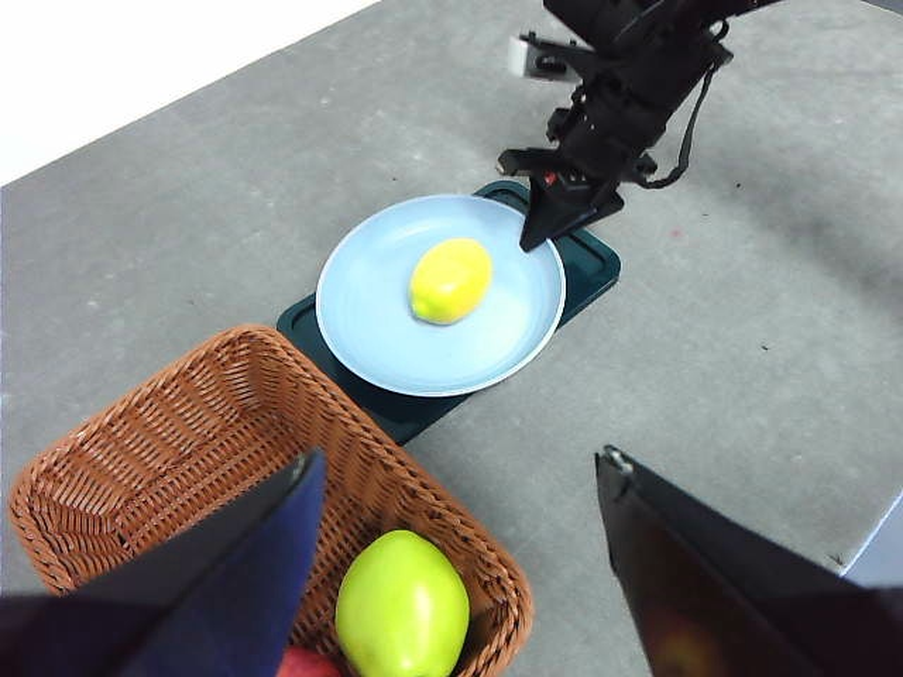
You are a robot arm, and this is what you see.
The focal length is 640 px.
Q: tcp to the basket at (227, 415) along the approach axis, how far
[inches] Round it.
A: Around 12 inches
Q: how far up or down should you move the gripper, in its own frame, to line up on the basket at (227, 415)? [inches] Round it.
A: 6 inches down
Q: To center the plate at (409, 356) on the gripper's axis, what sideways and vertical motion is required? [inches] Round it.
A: 2 inches left; 5 inches down
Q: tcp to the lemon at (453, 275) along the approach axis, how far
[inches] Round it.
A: Around 14 inches
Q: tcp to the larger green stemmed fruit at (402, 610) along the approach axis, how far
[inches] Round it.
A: Around 6 inches
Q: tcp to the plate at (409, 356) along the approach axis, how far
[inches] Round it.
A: Around 14 inches
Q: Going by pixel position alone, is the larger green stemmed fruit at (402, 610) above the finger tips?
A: No
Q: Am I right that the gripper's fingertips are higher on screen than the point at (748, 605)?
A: Yes
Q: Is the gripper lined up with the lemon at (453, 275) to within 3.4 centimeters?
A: No
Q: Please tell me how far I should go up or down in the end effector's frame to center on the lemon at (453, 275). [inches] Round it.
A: 2 inches down
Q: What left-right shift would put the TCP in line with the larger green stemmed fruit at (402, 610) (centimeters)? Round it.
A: 3 centimeters left
